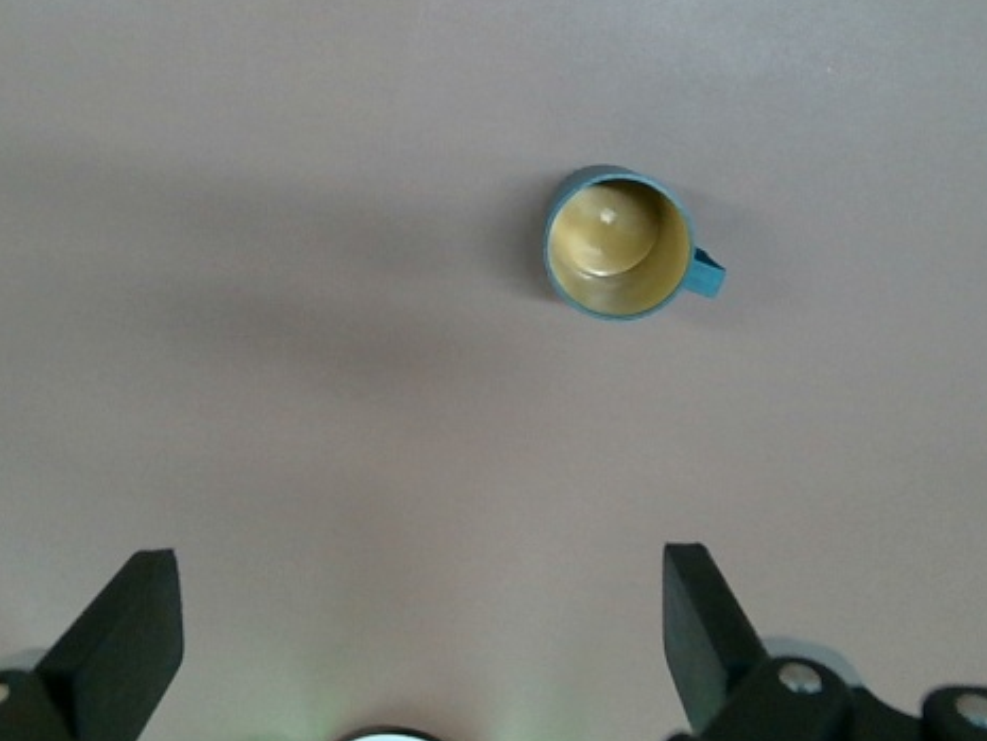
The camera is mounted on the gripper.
- finger alignment to the cup located at (x=618, y=240): Right 107 millimetres; up 30 millimetres
- fingertip plane to the cup located at (x=618, y=240): 377 millimetres
